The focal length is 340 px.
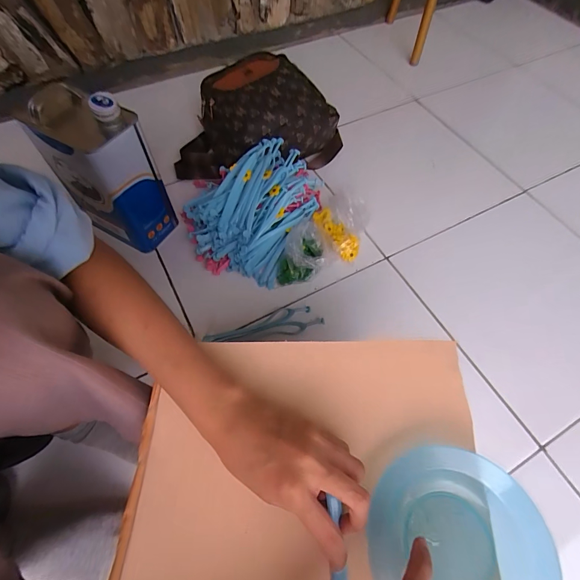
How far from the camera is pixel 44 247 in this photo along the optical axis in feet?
0.82

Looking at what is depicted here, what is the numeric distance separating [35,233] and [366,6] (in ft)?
3.99

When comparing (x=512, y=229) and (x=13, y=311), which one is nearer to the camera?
(x=13, y=311)

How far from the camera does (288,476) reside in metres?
0.24

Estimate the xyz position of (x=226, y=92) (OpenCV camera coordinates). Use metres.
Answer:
(-0.124, -0.385, 0.672)

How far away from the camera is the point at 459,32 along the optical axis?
106.7 cm

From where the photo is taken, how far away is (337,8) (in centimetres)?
104.8

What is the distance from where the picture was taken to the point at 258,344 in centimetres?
33.9

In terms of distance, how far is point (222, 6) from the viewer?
2.865 ft

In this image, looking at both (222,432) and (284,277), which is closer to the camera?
(222,432)

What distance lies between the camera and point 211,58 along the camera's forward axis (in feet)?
3.10

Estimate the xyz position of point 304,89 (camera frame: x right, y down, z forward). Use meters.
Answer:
(0.028, -0.396, 0.682)

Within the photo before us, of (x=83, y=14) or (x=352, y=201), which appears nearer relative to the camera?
(x=352, y=201)

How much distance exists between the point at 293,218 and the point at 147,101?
0.60 meters

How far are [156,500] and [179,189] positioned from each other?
64.6 cm

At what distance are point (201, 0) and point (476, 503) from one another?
1.11 meters

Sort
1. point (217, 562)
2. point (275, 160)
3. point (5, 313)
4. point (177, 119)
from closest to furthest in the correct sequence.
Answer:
1. point (5, 313)
2. point (217, 562)
3. point (275, 160)
4. point (177, 119)

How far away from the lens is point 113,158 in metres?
0.54

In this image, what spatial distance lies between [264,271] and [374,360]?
0.36 metres

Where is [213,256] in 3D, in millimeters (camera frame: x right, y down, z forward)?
(-141, -61, 632)

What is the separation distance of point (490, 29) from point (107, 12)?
108.4cm

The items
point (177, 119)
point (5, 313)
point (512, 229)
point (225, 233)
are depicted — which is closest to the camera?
point (5, 313)

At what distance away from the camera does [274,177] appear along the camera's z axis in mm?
609
